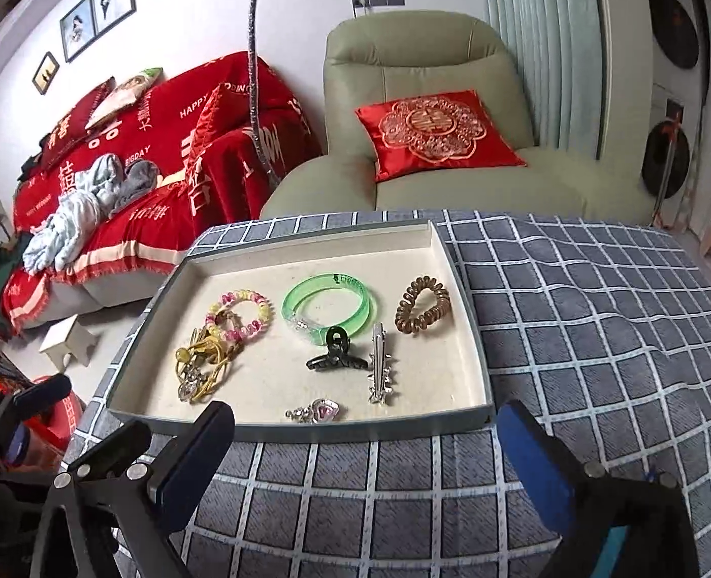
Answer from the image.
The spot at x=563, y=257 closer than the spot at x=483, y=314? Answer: nope
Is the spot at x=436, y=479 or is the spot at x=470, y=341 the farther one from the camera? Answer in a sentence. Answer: Measured from the camera, the farther of the spot at x=436, y=479 and the spot at x=470, y=341 is the spot at x=470, y=341.
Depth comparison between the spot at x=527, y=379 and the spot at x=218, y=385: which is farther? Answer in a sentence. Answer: Looking at the spot at x=527, y=379 and the spot at x=218, y=385, the one further back is the spot at x=218, y=385.
